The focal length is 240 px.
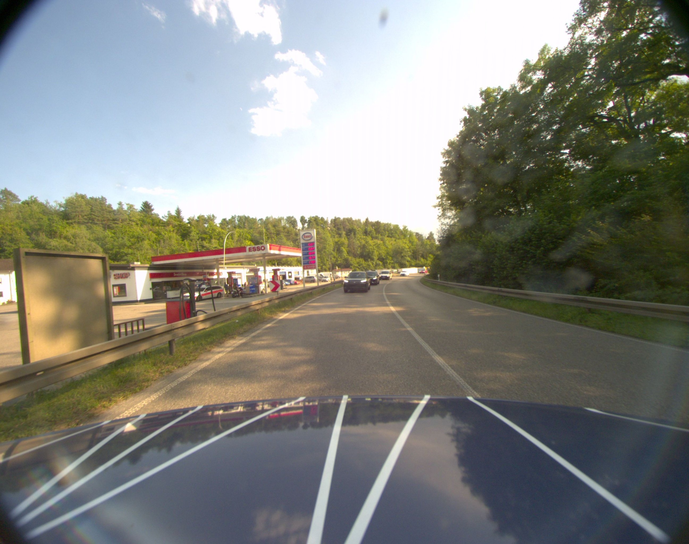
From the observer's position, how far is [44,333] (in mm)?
3662

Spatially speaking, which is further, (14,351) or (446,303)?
(446,303)

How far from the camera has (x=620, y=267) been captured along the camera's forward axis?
7939 millimetres

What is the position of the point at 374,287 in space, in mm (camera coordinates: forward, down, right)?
(25187, 1337, 2960)

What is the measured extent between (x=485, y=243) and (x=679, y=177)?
25.2ft

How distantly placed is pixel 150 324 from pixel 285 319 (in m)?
9.05

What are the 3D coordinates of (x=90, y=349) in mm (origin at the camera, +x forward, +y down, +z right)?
(4284, 1317, -4521)

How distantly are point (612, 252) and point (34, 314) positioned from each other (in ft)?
48.5

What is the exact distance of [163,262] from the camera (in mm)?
28032

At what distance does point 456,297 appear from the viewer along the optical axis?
15140mm

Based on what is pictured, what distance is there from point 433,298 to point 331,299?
6.24 m

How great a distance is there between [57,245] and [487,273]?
85.1 m

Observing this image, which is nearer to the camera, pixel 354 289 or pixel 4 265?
pixel 4 265

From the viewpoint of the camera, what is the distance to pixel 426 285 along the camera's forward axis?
2612 centimetres

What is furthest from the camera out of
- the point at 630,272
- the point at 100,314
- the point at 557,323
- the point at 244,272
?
the point at 244,272

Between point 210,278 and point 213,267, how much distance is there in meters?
1.66

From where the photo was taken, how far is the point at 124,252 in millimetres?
71828

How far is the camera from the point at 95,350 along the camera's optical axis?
436 centimetres

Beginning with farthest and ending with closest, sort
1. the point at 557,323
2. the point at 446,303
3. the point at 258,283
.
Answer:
the point at 258,283
the point at 446,303
the point at 557,323

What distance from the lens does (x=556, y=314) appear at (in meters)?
7.66

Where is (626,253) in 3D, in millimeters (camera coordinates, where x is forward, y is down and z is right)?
(8367, -741, 9690)

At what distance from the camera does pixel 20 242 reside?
60409mm

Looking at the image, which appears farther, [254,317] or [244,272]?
[244,272]
